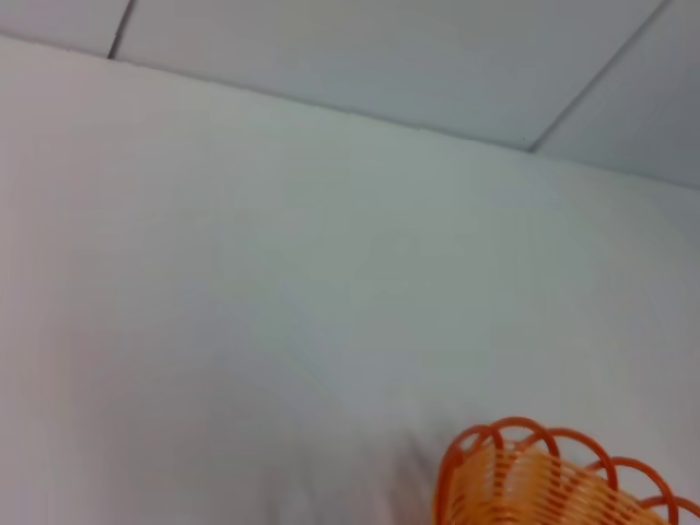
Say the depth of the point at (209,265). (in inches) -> around 13.6 in
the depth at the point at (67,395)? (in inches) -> around 10.8 in
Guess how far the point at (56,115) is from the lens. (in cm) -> around 36.7 cm
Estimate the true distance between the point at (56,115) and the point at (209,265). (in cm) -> around 12.1 cm
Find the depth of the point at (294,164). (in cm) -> around 43.8 cm
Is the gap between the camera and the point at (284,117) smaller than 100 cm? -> yes
